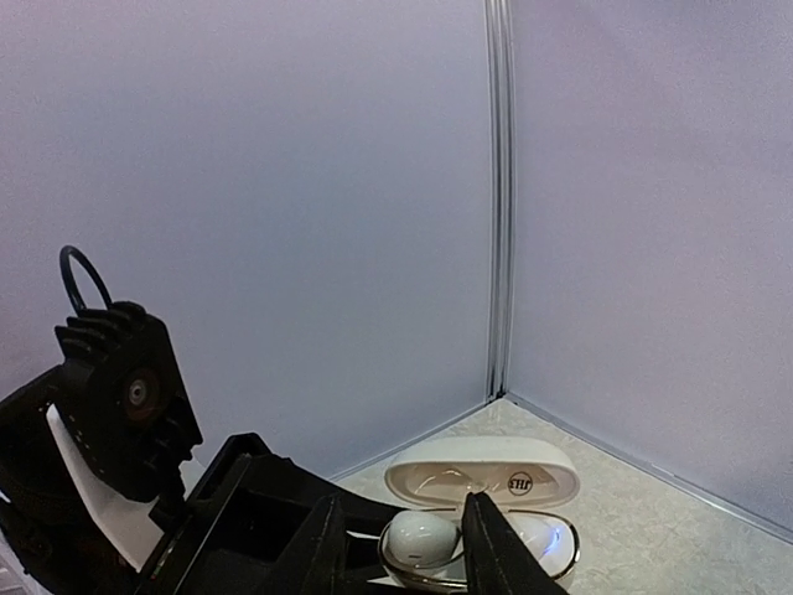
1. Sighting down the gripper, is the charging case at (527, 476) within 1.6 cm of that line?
no
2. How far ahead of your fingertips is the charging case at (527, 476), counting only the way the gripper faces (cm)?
0.9
